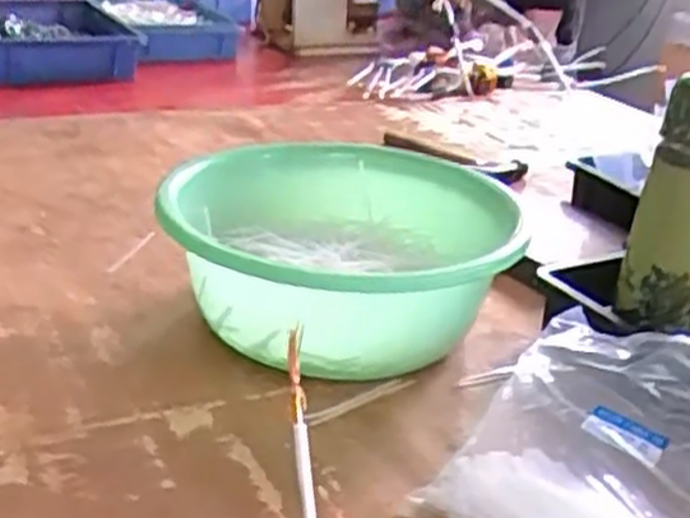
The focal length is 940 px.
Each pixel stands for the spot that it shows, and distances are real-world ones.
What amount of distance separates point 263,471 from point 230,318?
5.74 inches

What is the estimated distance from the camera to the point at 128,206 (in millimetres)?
1061

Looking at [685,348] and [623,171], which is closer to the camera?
[685,348]

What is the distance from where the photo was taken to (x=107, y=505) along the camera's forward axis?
23.07 inches

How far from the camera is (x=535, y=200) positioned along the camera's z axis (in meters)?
1.14

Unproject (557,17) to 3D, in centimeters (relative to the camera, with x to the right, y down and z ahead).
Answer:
(48.2, -54.7, 211.4)

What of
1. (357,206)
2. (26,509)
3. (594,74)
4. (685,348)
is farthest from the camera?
(594,74)

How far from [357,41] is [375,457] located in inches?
55.18

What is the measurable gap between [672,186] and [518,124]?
0.81 meters

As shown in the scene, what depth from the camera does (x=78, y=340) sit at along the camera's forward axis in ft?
2.56

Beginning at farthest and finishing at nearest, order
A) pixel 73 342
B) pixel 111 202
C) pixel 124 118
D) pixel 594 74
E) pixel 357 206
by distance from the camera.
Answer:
pixel 594 74, pixel 124 118, pixel 111 202, pixel 357 206, pixel 73 342

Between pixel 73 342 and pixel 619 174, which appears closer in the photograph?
pixel 73 342

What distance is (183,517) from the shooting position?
0.60 m

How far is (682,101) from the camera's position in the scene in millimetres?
726

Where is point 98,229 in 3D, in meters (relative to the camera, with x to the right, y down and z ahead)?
(-0.262, -0.032, 0.996)

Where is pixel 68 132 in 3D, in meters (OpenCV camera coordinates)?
(-0.371, -0.170, 1.254)

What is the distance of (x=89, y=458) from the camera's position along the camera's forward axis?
63.5cm

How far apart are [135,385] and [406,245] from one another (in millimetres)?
285

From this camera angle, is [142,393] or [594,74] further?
[594,74]

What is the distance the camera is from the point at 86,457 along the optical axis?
0.64 metres

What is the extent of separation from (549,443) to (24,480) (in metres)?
0.35

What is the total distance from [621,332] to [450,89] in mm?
986

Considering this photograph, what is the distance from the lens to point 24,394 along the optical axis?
0.71 m
